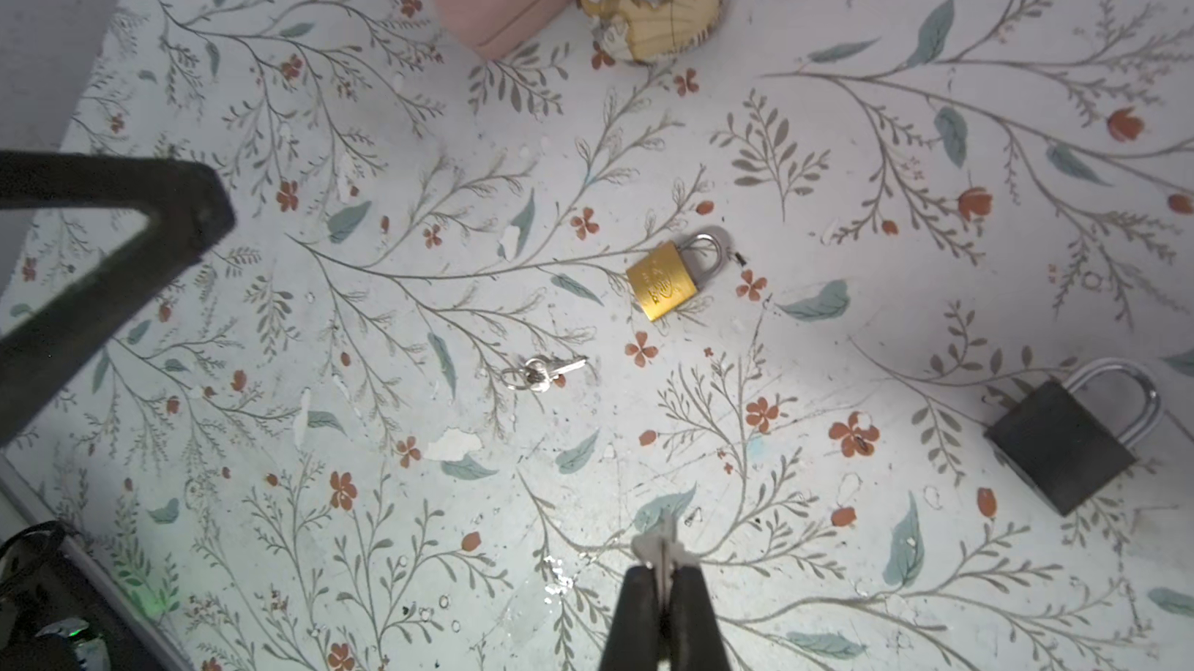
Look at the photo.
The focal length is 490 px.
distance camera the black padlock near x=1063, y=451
16 centimeters

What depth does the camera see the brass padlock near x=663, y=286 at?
21 centimeters

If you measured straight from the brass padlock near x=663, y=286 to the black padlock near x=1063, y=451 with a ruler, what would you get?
15 centimeters

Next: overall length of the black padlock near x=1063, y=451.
5 centimeters

